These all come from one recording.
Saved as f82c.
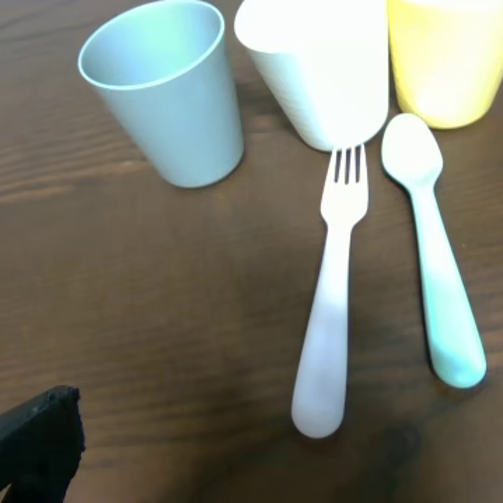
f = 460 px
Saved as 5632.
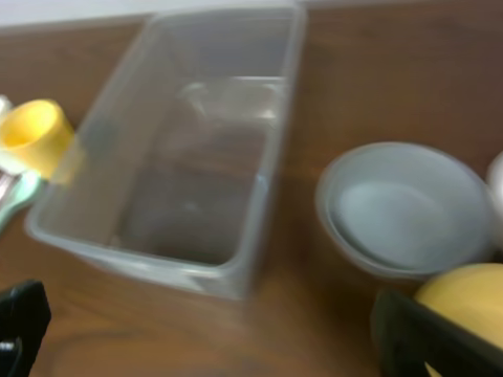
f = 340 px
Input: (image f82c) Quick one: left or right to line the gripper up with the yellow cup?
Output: right
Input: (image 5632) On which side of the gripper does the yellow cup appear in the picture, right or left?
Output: left
